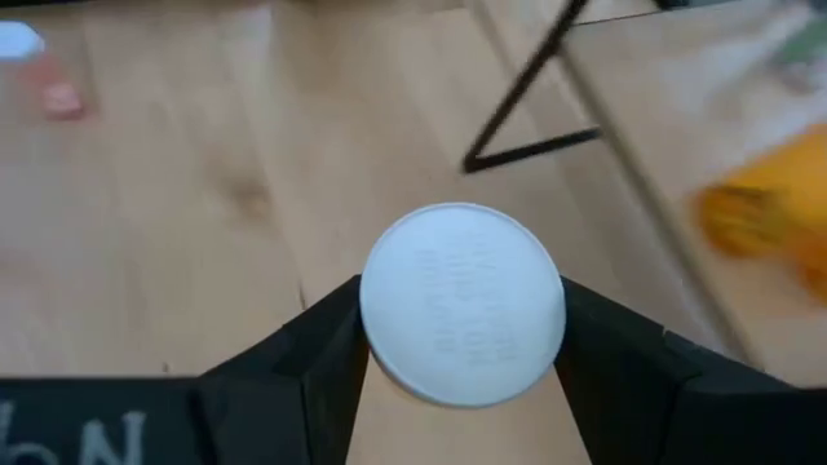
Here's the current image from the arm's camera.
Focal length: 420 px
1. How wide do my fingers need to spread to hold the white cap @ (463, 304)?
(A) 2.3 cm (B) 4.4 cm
B
